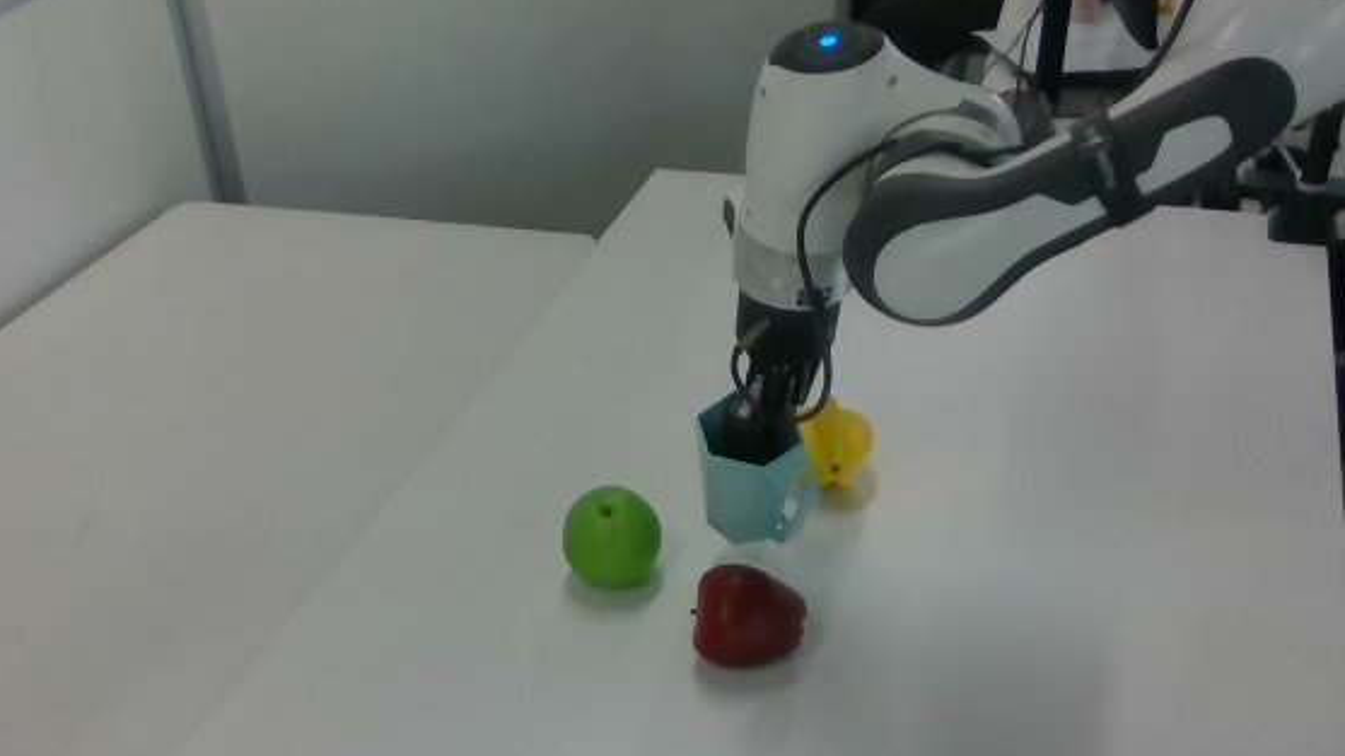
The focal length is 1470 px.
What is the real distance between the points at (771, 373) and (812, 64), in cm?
23.9
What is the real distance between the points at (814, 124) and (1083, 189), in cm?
17.4
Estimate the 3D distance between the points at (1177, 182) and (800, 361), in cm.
30.3
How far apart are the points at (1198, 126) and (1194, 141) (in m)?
0.008
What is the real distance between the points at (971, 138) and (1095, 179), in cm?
9.9
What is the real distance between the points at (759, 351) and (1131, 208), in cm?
29.5
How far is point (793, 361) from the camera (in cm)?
106.3
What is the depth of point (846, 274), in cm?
101.4
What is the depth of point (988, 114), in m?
0.926
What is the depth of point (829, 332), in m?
1.060
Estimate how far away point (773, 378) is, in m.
1.078
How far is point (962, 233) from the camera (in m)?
0.857
